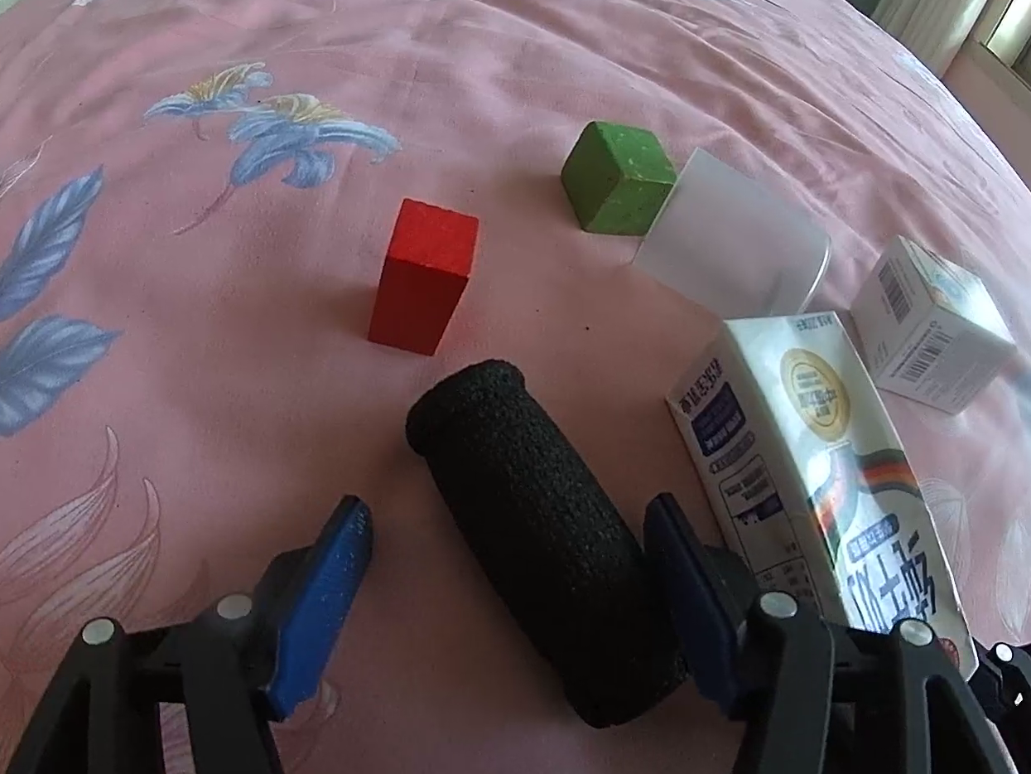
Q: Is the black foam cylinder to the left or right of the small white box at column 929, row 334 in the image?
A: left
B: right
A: A
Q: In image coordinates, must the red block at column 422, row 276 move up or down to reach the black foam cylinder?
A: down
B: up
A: A
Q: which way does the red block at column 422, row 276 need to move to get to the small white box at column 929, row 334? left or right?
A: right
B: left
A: A
